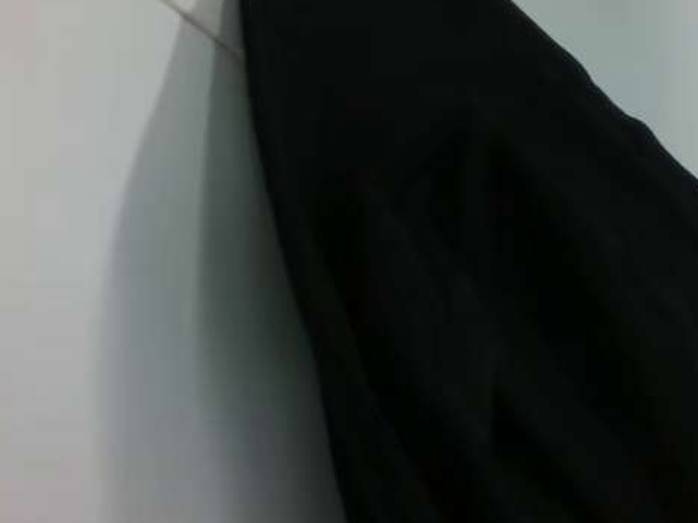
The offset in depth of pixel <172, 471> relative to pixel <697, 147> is -41.8 cm.
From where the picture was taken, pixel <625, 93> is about 56.3 cm away.
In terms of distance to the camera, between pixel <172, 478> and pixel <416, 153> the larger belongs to pixel <416, 153>.
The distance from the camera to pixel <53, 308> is 20.5 cm.
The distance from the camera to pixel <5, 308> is 19.7 cm.
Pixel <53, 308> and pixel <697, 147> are 52.7 cm apart.
